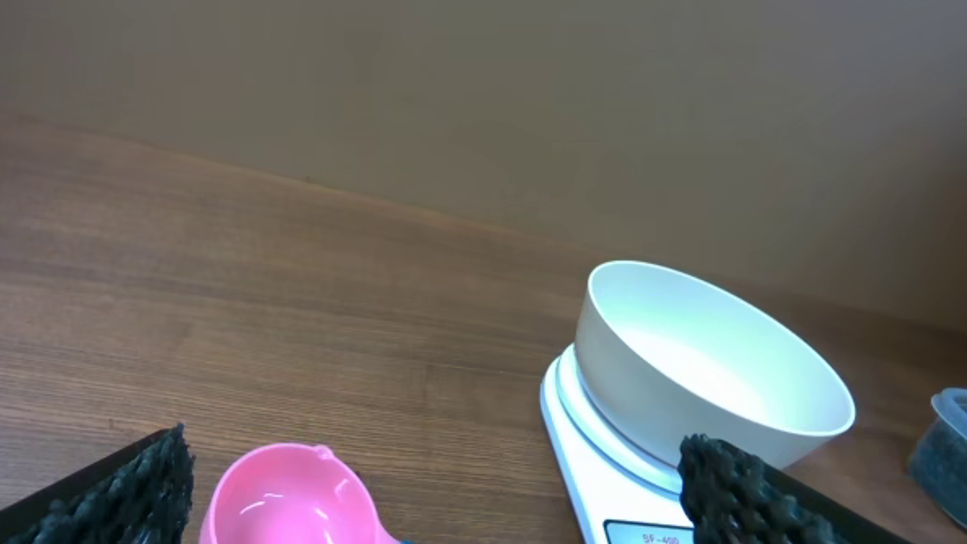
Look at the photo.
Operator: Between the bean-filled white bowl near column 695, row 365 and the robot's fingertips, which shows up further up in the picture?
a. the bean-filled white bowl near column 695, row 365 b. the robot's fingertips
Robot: a
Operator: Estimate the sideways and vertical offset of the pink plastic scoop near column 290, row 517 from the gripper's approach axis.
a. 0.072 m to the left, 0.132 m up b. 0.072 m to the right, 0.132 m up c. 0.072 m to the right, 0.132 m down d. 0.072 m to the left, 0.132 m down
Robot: d
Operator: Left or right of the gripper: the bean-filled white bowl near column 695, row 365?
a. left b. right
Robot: b
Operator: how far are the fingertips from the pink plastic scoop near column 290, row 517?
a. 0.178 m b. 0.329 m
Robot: a
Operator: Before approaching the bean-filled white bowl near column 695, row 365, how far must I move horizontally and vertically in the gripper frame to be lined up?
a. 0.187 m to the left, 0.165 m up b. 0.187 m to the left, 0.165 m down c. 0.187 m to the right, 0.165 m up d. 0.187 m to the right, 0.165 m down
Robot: d
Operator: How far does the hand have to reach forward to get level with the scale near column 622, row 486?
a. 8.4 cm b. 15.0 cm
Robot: b
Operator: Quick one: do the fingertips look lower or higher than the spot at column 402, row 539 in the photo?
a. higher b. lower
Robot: a
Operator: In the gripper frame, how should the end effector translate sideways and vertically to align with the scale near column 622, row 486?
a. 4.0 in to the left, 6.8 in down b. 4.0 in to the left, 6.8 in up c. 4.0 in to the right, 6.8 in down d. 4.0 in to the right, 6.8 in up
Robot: c
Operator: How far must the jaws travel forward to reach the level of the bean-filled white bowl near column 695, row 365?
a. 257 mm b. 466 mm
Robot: a
